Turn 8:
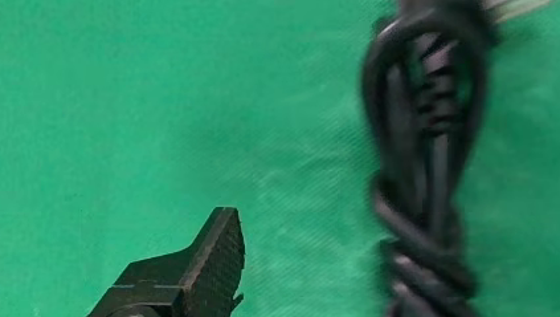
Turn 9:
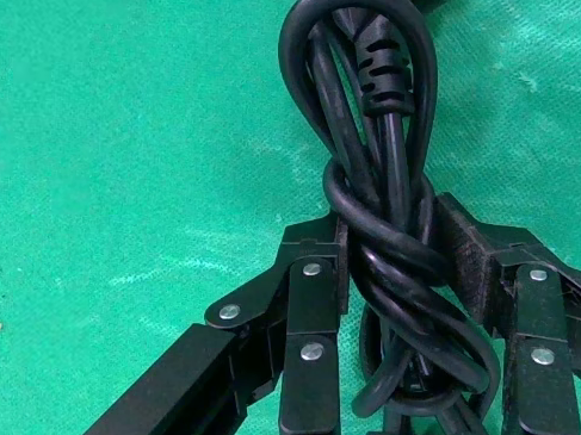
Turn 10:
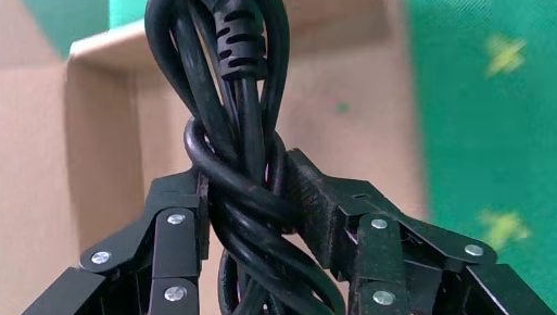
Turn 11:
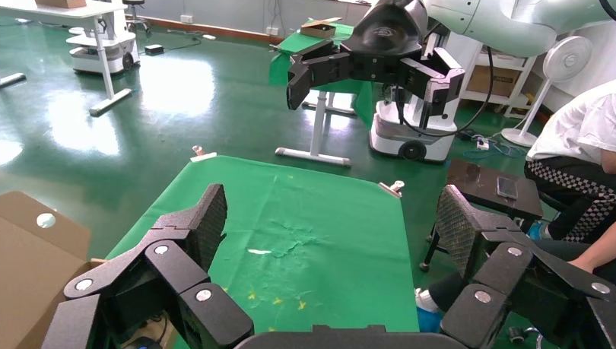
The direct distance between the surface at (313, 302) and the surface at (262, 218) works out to 243mm.
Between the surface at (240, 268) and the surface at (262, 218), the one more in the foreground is the surface at (240, 268).
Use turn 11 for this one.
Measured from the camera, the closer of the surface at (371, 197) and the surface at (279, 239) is the surface at (279, 239).
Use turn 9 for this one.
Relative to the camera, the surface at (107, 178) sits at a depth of 175mm.
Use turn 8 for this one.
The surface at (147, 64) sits 208mm from the camera.
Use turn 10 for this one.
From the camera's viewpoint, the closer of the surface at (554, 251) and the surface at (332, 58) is the surface at (554, 251).
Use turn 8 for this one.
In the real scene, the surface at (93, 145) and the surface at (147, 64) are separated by 34mm, point to point.
